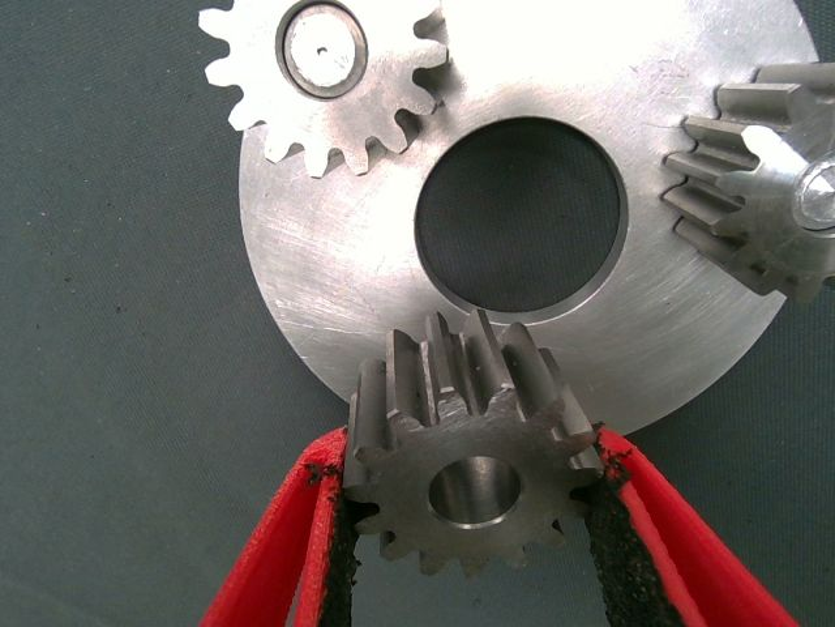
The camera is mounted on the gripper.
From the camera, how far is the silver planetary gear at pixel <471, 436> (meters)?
0.08
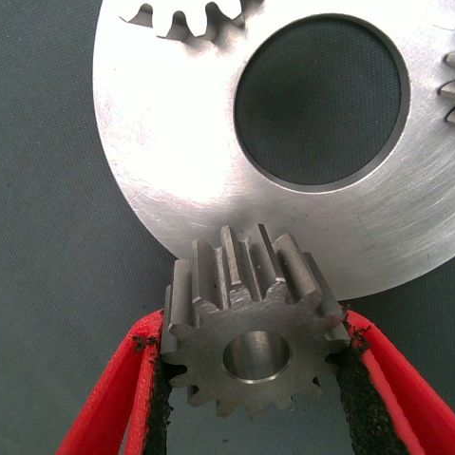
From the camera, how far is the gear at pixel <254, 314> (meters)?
0.08
